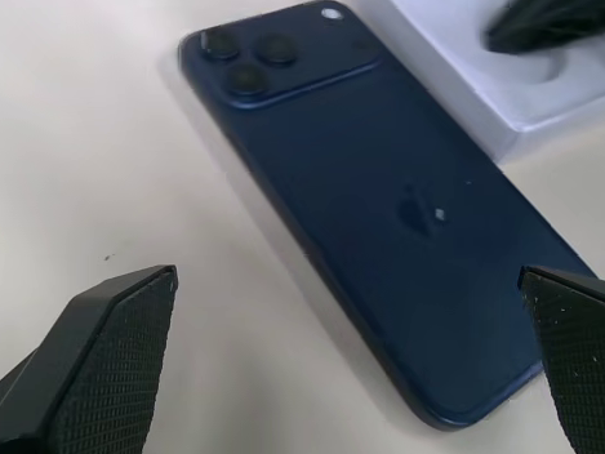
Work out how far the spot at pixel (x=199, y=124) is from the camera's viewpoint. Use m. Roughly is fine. Its depth is about 0.17 metres.
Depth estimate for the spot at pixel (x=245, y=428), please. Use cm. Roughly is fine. It's roughly 12 centimetres from the lens.
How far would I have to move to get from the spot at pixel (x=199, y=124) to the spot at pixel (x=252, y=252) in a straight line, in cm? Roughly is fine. My estimate is 5 centimetres.
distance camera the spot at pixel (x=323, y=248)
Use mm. It's roughly 145 millimetres from the lens.
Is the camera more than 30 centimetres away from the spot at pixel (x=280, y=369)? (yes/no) No.
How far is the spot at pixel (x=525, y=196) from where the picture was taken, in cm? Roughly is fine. Somewhere near 17 centimetres.
